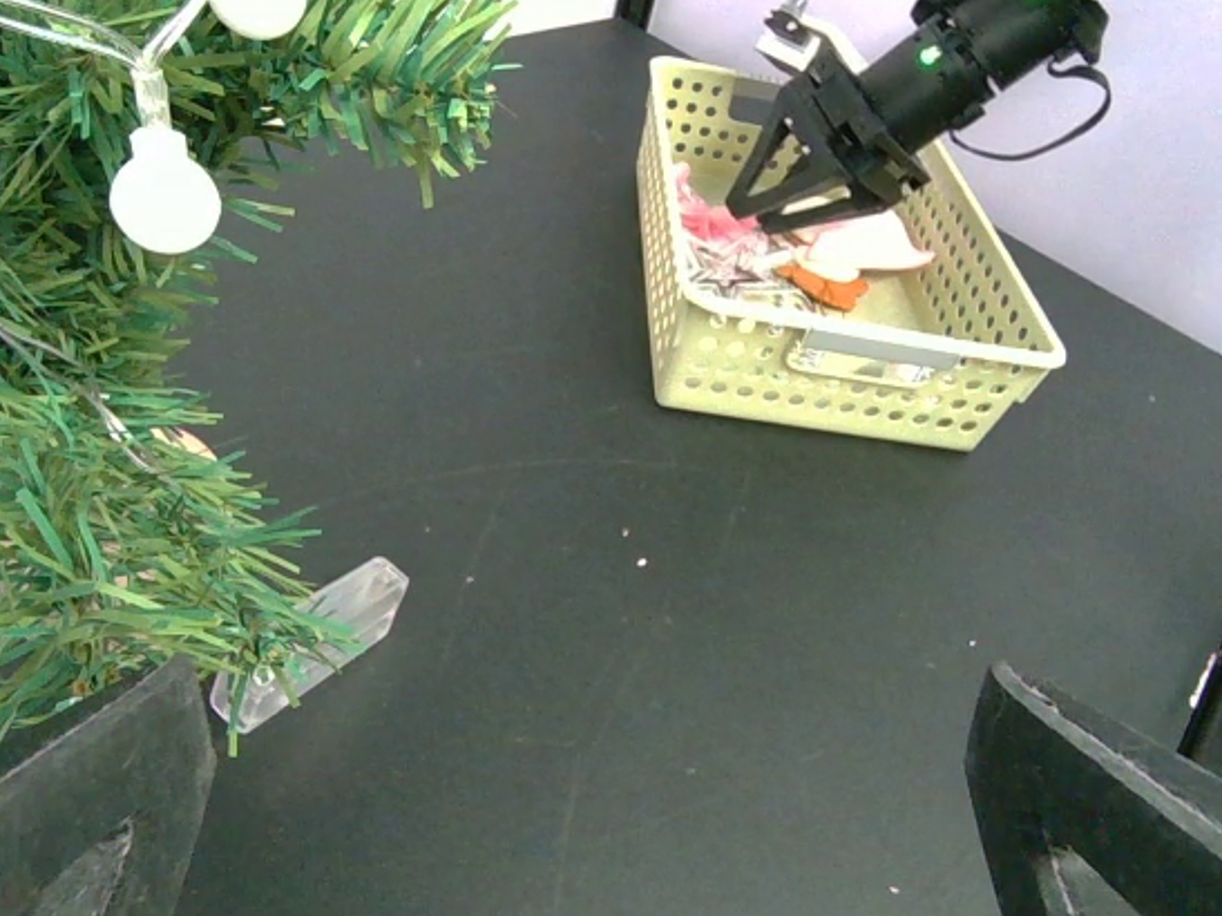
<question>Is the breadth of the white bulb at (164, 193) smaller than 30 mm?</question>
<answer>Yes.</answer>
